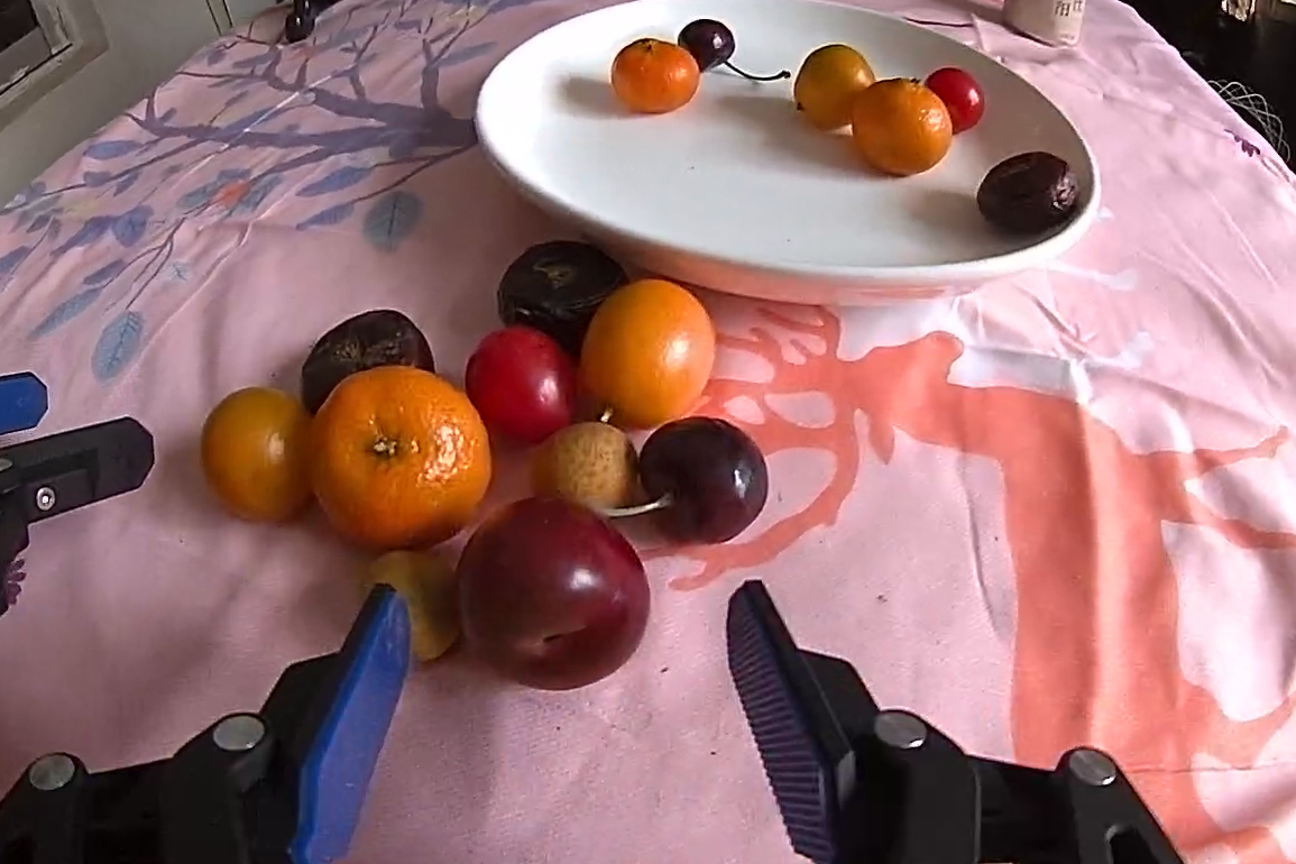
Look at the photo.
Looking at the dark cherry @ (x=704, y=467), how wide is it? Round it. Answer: 3 centimeters
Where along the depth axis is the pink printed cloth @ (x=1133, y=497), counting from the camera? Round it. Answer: 15 centimeters
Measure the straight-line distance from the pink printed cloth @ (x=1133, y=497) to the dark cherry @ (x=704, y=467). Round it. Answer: 13 centimeters
